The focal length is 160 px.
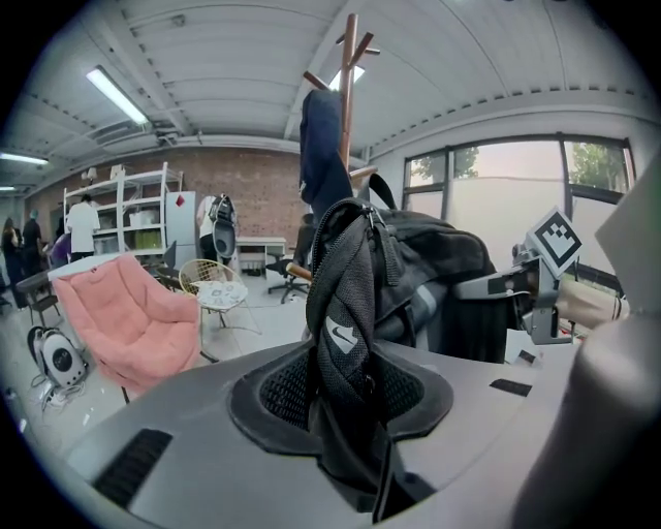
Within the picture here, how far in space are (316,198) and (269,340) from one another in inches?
56.66

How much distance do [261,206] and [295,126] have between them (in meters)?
1.622

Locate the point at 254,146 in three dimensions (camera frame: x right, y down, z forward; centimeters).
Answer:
(-146.4, -217.8, 229.6)

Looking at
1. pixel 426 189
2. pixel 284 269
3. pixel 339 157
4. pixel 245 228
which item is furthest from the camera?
pixel 245 228

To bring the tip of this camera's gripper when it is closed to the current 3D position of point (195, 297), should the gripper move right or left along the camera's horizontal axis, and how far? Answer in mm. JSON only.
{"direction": "left", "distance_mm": 902}

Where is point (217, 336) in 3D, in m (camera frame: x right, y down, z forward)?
(-1.099, 0.682, 1.196)

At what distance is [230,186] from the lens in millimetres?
2459

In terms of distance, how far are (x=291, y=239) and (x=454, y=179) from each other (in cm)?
320.6

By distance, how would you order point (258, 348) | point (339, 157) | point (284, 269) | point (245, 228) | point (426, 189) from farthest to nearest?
1. point (245, 228)
2. point (426, 189)
3. point (284, 269)
4. point (258, 348)
5. point (339, 157)

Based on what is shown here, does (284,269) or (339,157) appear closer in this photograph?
(339,157)

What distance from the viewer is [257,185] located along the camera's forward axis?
8.737 feet

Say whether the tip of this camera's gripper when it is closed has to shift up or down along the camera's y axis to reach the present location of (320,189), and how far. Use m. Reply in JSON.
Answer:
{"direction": "up", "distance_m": 0.171}

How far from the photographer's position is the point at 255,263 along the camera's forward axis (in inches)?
114.83

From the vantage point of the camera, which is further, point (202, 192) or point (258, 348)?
point (202, 192)

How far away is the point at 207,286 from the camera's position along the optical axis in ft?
3.650

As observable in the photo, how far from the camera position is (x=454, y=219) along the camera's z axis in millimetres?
2080

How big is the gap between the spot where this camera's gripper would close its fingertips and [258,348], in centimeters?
141.1

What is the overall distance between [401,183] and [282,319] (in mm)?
3061

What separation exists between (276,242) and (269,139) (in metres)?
1.865

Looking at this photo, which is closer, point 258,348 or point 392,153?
point 258,348

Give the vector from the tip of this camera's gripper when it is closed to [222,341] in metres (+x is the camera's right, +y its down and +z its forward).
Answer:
(-1.017, 0.649, 1.045)

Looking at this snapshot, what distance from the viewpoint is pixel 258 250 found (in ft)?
9.386

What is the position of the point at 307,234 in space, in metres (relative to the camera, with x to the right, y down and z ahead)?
(-0.333, -0.374, 1.905)

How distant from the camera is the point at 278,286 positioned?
2.280 metres

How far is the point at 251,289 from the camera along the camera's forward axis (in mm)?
2261

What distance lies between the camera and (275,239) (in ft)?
9.332

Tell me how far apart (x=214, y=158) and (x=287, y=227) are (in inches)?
79.30
